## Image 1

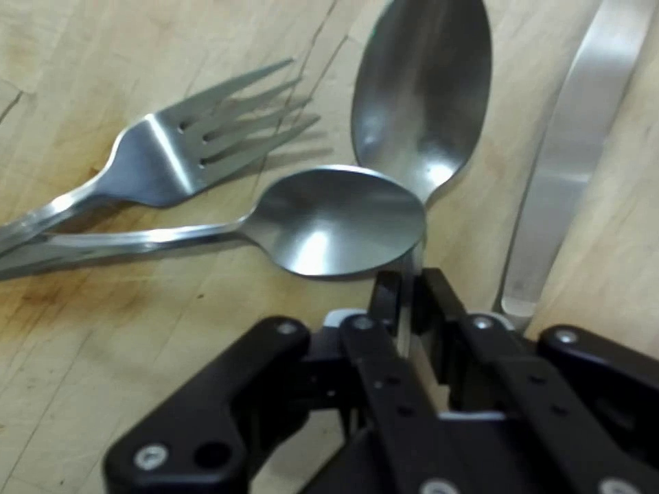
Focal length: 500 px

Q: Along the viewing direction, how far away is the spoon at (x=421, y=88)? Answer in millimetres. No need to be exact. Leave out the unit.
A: 161
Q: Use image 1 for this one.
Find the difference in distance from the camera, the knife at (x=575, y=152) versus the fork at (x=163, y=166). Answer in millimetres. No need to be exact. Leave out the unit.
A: 31
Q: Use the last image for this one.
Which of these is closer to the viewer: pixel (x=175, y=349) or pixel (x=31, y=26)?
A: pixel (x=31, y=26)
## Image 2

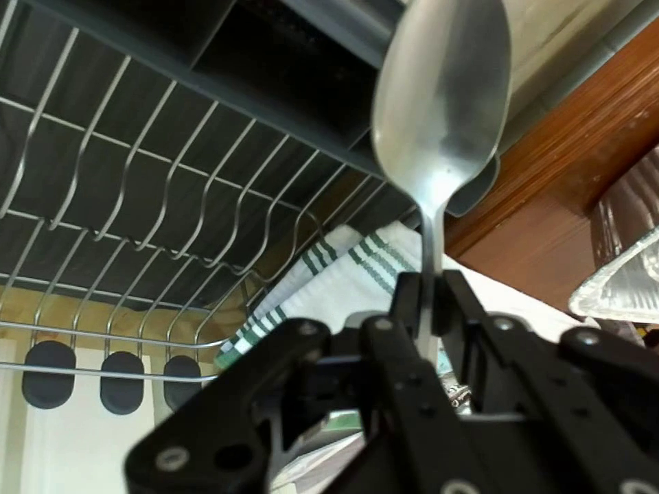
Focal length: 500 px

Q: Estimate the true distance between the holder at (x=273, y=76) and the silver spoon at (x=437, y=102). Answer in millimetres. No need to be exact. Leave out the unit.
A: 122
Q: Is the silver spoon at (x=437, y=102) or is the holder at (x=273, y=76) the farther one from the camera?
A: holder
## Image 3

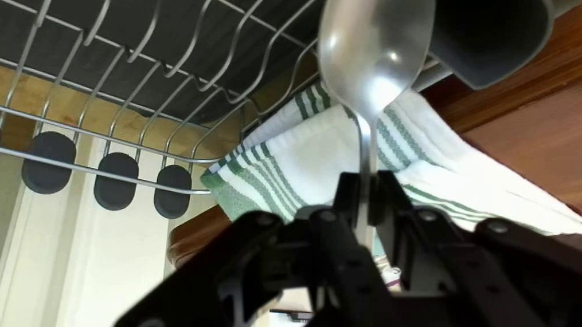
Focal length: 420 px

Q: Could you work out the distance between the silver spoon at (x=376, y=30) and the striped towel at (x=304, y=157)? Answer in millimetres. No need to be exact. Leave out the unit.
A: 193
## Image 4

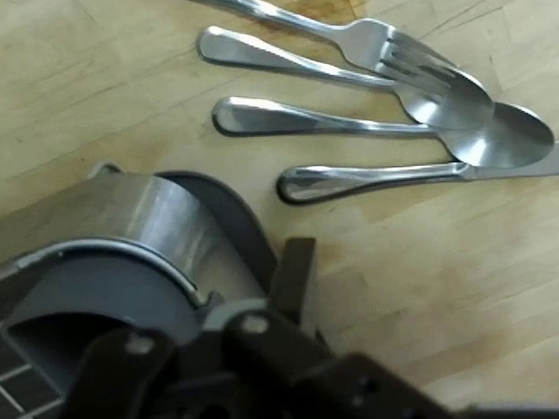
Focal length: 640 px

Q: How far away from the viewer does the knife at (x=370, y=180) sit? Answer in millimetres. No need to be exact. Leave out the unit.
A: 388
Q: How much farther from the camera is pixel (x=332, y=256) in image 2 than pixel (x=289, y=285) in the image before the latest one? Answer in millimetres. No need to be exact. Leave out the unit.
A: 284
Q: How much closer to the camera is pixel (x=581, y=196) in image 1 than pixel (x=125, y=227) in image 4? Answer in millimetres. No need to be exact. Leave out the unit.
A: 104
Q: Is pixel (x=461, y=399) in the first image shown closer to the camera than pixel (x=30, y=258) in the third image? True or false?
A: true
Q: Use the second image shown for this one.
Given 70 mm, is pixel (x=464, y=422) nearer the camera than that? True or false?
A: false
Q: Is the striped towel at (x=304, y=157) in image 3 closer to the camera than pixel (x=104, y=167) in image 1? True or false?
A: false
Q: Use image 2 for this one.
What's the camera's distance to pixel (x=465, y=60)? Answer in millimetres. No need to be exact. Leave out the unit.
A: 156
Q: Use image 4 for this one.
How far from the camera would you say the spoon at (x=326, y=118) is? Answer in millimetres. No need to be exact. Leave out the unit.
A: 373
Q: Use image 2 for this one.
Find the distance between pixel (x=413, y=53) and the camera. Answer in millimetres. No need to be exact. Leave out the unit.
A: 153
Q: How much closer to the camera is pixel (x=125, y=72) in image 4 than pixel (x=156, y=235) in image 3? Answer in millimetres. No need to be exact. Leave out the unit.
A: 1540
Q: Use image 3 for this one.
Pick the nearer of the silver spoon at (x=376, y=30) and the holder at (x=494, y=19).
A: silver spoon
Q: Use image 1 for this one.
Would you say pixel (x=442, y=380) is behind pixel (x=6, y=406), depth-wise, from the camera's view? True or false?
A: false
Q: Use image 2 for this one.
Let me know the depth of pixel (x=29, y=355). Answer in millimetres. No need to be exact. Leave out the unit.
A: 423
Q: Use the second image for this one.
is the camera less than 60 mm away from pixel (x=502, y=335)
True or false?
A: false
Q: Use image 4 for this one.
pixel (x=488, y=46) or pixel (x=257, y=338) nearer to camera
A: pixel (x=257, y=338)
